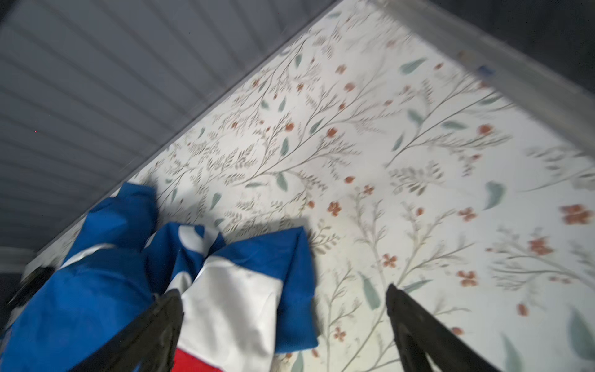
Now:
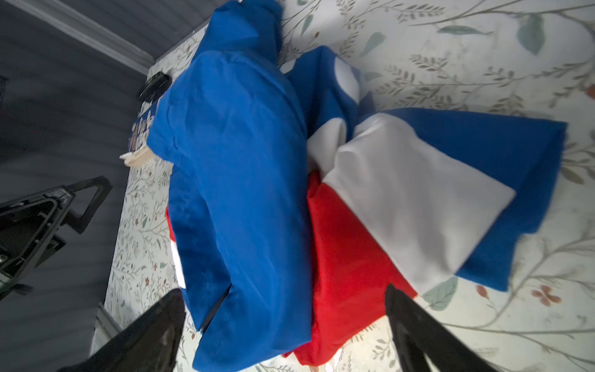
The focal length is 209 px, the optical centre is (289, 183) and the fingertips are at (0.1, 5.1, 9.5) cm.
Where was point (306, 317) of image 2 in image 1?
out of view
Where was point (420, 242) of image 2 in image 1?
[238, 345]
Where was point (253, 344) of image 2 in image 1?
out of view
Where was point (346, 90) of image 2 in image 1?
[191, 247]
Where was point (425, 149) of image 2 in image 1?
[237, 272]
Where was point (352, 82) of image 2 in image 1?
[195, 239]
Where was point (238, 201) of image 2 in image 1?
out of view
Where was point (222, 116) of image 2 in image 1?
[75, 316]
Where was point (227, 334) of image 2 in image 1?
out of view
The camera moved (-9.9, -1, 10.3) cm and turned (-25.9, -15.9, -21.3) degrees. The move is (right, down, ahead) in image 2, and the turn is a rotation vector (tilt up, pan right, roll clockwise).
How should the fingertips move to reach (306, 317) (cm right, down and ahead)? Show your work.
Match in image 1: out of view, so can't triangulate
Depth ≈ 16.0 cm
Right of the camera ≈ 1.3 cm
Down from the camera ≈ 9.6 cm
From the fingertips = (right, down, depth) − fingertips = (1.3, 9.6, 16.0) − (0.1, 5.1, 9.5) = (1.2, 4.5, 6.5) cm
Between the fingers? no
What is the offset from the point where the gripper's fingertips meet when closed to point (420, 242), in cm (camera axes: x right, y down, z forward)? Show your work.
Match in image 1: (238, 345)
Lens distortion: small
With the camera's turn undone = (238, 345) rotated by (25.9, 15.9, 21.3) degrees = (272, 212)
Shift in x = 272 − 420 = -148 px
Pixels from centre = 272 − 289 = -17 px
Depth = (focal length × move right − pixels from centre × move ahead) ÷ shift = (209 × (-9.9) − (-17) × 10.3) ÷ (-148) = (-2069.1 − (-175.1)) ÷ (-148) = -1894 ÷ (-148) = 12.8 cm
Right of the camera ≈ 8.0 cm
Down from the camera ≈ 3.4 cm
From the fingertips = (right, down, depth) − fingertips = (8.0, 3.4, 12.8) − (0.1, 5.1, 9.5) = (7.9, -1.7, 3.3) cm
Between the fingers? no
